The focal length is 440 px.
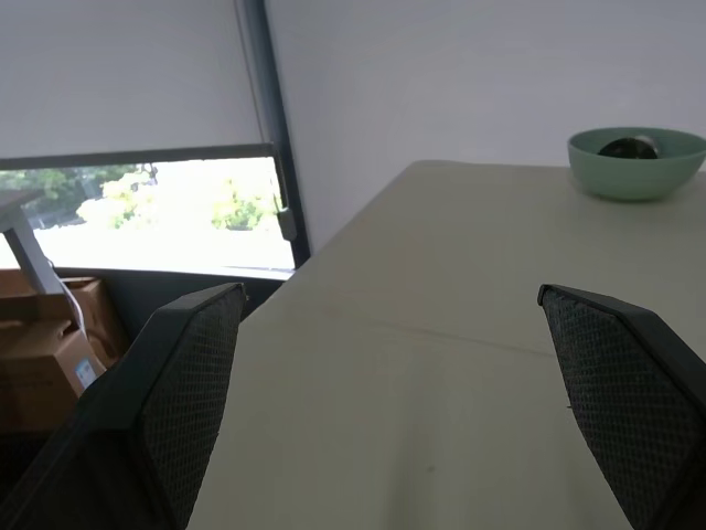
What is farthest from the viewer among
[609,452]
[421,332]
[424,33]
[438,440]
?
[424,33]

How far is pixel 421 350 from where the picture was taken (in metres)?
0.305

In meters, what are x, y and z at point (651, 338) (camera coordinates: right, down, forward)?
(0.049, 0.012, 0.070)

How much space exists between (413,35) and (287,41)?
264mm

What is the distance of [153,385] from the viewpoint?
6.0cm

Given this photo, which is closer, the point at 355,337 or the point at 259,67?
the point at 355,337

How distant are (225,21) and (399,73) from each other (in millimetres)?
391

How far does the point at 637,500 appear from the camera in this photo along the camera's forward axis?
6.8 centimetres

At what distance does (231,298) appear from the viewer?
91mm

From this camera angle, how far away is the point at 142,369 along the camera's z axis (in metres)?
0.063

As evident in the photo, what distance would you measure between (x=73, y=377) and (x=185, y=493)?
103.7cm

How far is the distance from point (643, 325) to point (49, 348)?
1081 millimetres

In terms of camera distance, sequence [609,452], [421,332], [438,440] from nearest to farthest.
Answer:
[609,452]
[438,440]
[421,332]

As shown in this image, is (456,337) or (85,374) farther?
(85,374)

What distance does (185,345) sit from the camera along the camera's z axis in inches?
2.71

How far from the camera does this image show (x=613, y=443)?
74 mm

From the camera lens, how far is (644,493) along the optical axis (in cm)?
6.6

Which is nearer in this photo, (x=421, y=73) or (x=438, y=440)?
(x=438, y=440)

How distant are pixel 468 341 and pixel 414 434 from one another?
9.3 centimetres

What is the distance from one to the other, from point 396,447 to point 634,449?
0.178 metres

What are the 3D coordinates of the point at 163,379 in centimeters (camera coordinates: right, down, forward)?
(-2.7, 1.6, 6.2)

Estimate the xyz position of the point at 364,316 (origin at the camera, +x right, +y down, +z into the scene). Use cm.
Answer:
(0.9, 3.9, 35.0)

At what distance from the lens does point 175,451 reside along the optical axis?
65 millimetres
